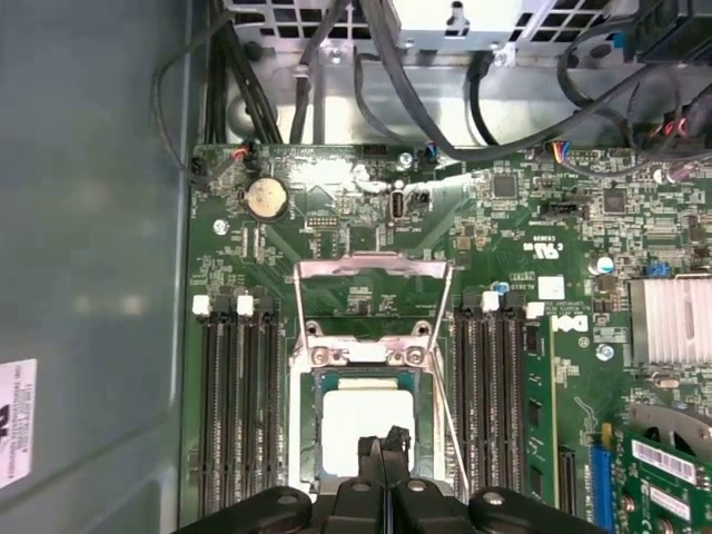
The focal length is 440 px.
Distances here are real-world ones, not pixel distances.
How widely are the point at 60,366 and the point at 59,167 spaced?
0.193ft

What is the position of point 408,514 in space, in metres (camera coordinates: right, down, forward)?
(0.012, 0.053, 0.096)

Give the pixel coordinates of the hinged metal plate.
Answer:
(374,267)

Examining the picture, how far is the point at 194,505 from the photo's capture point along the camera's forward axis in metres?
0.212

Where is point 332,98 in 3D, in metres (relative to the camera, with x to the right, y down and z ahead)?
(-0.013, -0.099, 0.250)

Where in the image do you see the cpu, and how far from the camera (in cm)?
[358,412], 21.1 cm

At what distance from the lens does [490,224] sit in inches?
9.05

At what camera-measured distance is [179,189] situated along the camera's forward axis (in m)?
0.222

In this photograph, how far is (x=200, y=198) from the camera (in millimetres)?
228

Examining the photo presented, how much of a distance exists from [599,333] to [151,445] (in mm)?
221

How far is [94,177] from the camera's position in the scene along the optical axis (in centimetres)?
14.7

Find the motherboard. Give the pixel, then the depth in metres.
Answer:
(523, 255), 0.229 metres

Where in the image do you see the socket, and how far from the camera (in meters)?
(299,427), 0.215 meters

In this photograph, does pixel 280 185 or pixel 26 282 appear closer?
pixel 26 282

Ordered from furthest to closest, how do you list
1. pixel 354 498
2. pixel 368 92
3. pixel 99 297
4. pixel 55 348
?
pixel 368 92 > pixel 99 297 > pixel 55 348 > pixel 354 498

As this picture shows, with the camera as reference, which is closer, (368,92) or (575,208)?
(575,208)

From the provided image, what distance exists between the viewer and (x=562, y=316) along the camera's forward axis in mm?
226

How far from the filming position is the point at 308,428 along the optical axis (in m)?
0.215

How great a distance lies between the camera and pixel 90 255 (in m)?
0.145

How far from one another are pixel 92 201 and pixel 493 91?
213 mm

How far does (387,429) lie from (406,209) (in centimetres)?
11.0
